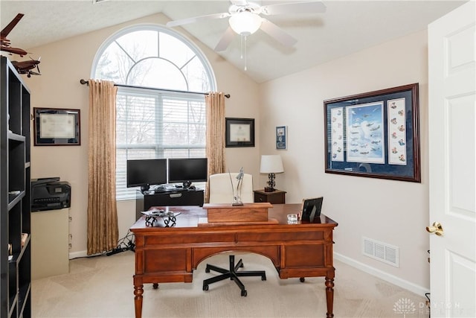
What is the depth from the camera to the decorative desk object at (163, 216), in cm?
231.2
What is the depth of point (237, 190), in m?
2.852
